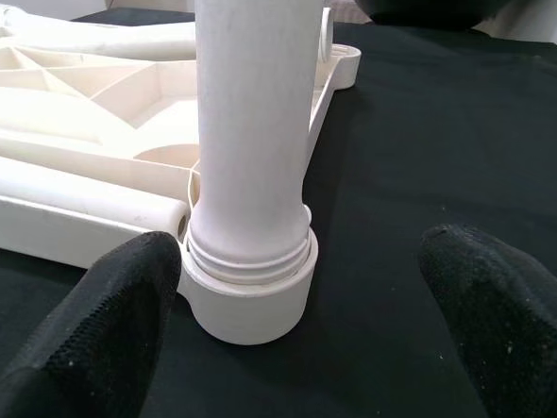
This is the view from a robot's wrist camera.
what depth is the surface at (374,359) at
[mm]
152
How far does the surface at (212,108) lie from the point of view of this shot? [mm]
114
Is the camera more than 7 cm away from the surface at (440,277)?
Yes
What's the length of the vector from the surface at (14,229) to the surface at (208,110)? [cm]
11.7
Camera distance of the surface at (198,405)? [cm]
13.3
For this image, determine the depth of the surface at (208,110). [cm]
11.5
